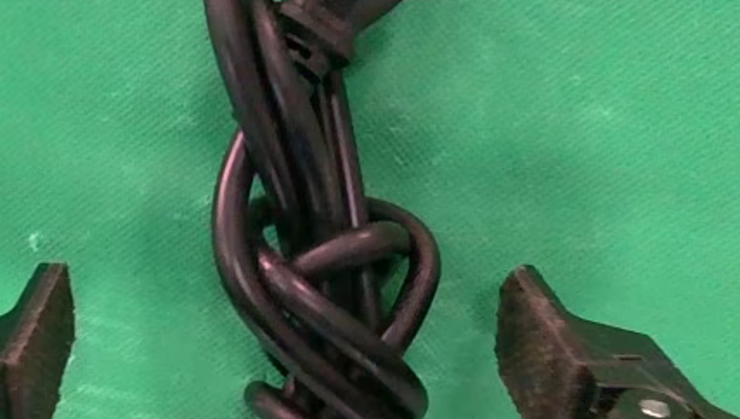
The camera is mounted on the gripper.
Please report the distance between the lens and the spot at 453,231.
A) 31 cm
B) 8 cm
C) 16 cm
C)
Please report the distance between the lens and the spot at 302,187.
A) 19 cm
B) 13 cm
B)
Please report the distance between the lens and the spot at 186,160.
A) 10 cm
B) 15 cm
B)
